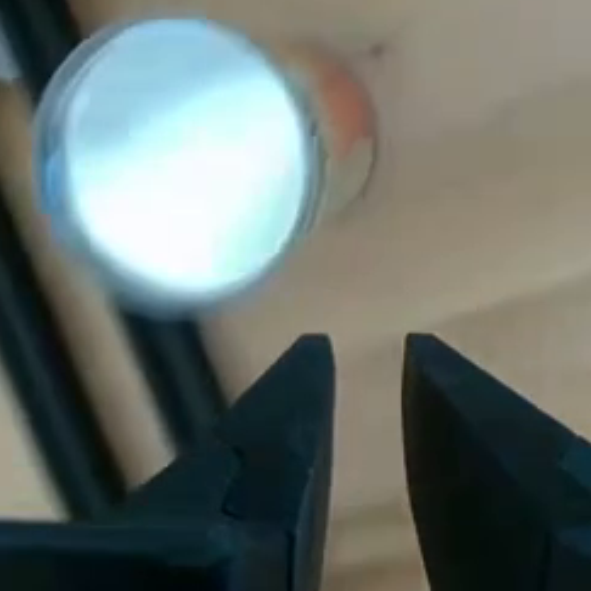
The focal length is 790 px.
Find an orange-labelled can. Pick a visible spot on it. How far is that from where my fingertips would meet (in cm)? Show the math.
Where the fingertips would meet: pixel (364, 369), depth ~ 11.0 cm
Orange-labelled can: pixel (181, 164), depth ~ 17.8 cm
Forward = object depth - fingertip depth = 17.8 - 11.0 = 6.8 cm
Right of the fingertips ~ -3.5 cm
Down from the fingertips ~ -3.4 cm
Straight-line distance = sqrt(forward**2 + right**2 + down**2) = sqrt(6.8**2 + (-3.5)**2 + (-3.4)**2) = 8.4 cm
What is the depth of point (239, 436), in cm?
7.3
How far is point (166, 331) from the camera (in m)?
0.283
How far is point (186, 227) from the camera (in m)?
0.180
